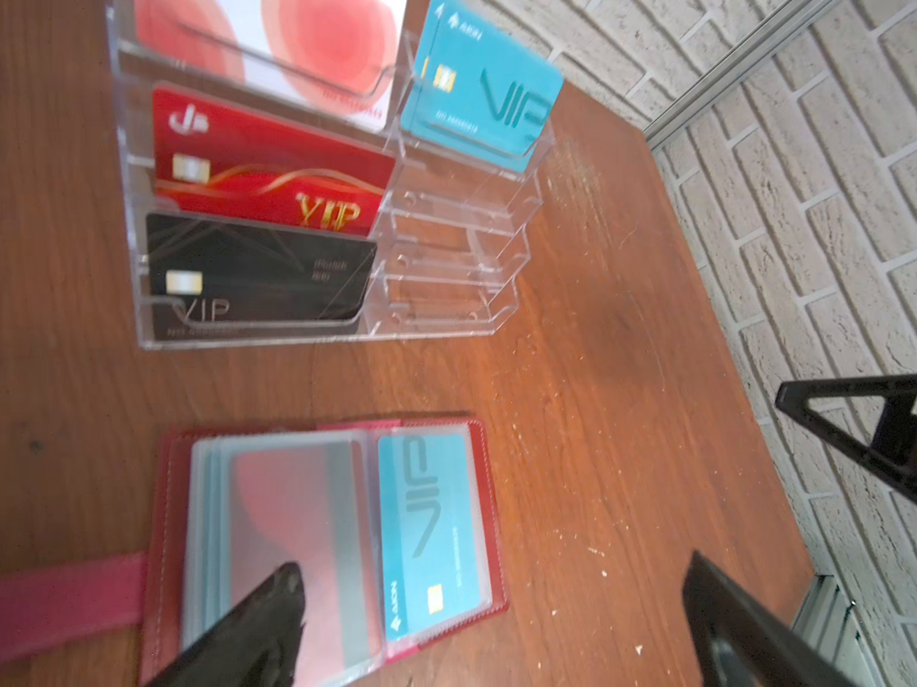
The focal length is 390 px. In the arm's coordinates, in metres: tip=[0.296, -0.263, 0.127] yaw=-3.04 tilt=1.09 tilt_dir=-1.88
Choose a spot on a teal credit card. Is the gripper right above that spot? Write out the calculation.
Teal credit card: pixel (431, 554)
Spot straight below the gripper: (349, 580)
Error right in the picture ≈ 0.042 m
Error up in the picture ≈ 0.010 m
Picture right, in the arm's axes = (cos(yaw), sin(yaw)) = (cos(-3.04), sin(-3.04)) = (-0.995, -0.101)
Picture up, in the arm's axes = (-sin(yaw), cos(yaw)) = (0.101, -0.995)
Move = error right · picture right + error up · picture up = 0.042 · (-0.995, -0.101) + 0.010 · (0.101, -0.995) = (-0.041, -0.014) m
Target = tip + move = (0.296, -0.263) + (-0.041, -0.014) = (0.255, -0.277) m
Length of the move = √((-0.041)² + (-0.014)²) = 0.043 m
Lined up (within 0.02 m)? 0.043 ≥ 0.02, so no
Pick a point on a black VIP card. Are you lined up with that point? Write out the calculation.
Black VIP card: pixel (236, 273)
Spot straight below the gripper: (349, 580)
Error right in the picture ≈ -0.073 m
Error up in the picture ≈ 0.105 m
Picture right, in the arm's axes = (cos(yaw), sin(yaw)) = (cos(-3.04), sin(-3.04)) = (-0.995, -0.101)
Picture up, in the arm's axes = (-sin(yaw), cos(yaw)) = (0.101, -0.995)
Move = error right · picture right + error up · picture up = -0.073 · (-0.995, -0.101) + 0.105 · (0.101, -0.995) = (0.083, -0.097) m
Target = tip + move = (0.296, -0.263) + (0.083, -0.097) = (0.379, -0.360) m
Length of the move = √(0.083² + (-0.097)²) = 0.128 m
Lined up (within 0.02 m)? 0.128 ≥ 0.02, so no
